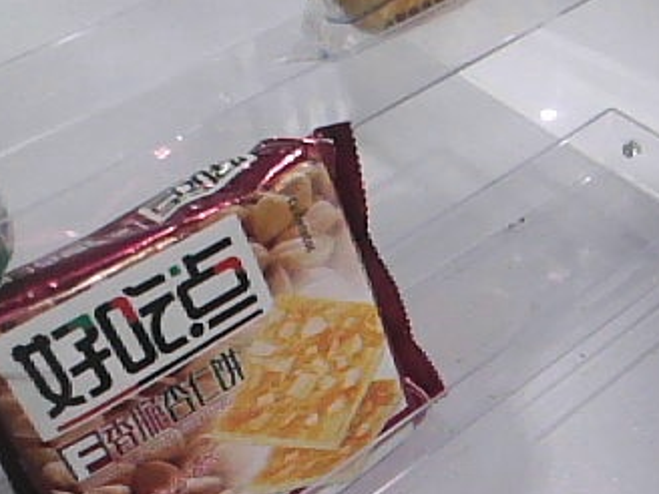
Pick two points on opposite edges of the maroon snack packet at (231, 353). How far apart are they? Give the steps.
Actual size: about 13.8 cm
Edges: (9, 476), (386, 269)
Size in the image = sqrt((386 - 9)^2 + (476 - 269)^2) = 430 px
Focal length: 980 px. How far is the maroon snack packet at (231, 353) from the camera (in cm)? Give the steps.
Distance from the camera = focal length * actual size / size in the image = 980 * 13.8 / 430 = 31.5 cm
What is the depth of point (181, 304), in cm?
29.5
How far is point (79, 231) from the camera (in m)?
0.30
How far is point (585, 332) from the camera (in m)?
0.43
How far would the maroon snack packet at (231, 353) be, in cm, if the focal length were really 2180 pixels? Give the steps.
Distance from the camera = focal length * actual size / size in the image = 2180 * 13.8 / 430 = 70.0 cm
